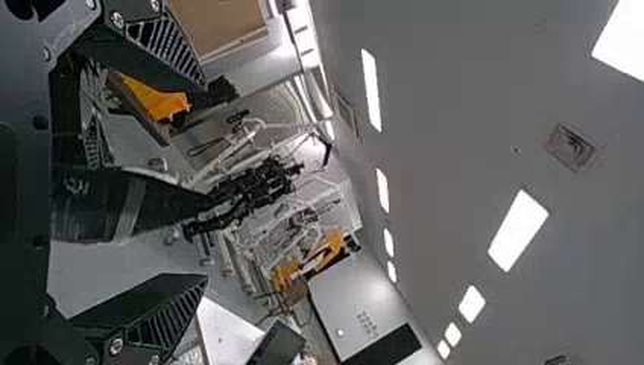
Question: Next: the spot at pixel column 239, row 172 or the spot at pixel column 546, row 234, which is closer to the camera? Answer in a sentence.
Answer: Between the spot at pixel column 239, row 172 and the spot at pixel column 546, row 234, the lens is nearest to the spot at pixel column 546, row 234.

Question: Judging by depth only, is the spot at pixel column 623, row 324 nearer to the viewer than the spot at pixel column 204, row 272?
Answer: yes

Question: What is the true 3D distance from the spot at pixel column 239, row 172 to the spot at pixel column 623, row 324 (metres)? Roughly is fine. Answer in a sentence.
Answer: The distance of the spot at pixel column 239, row 172 from the spot at pixel column 623, row 324 is about 3.6 metres.

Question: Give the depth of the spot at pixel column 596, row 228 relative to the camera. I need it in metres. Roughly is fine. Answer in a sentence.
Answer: The spot at pixel column 596, row 228 lies at roughly 2.1 metres from the camera.

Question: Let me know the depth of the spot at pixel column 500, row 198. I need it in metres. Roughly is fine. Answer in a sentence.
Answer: Measured from the camera, the spot at pixel column 500, row 198 is 2.9 metres away.

